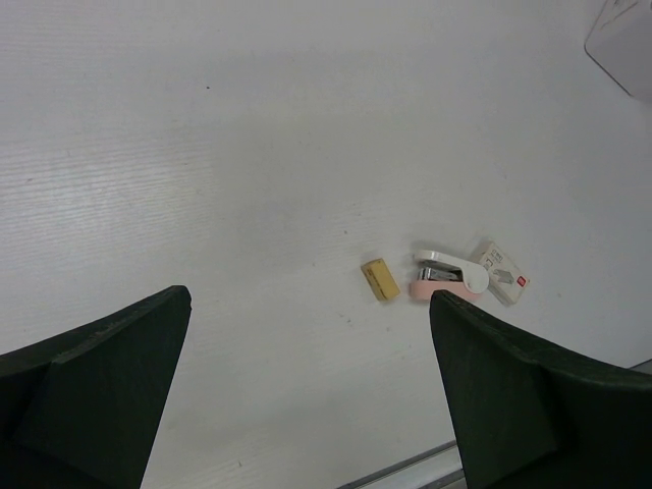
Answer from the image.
spatial distance the surface at (396, 204) to the surface at (412, 147) (millimetres)	58
camera-to-surface at (277, 70) distance (millimetres)	333
more distant of the surface at (396, 204) / the surface at (216, 413)	surface at (396, 204)
distant one of the surface at (354, 465), the surface at (526, 307)	surface at (526, 307)
real distance the surface at (277, 70) to the surface at (216, 413) (millimetres)	275
farthest of the surface at (412, 147) and the surface at (533, 84)	surface at (533, 84)
the surface at (533, 84) ↔ the surface at (354, 465) distance (millimetres)	415
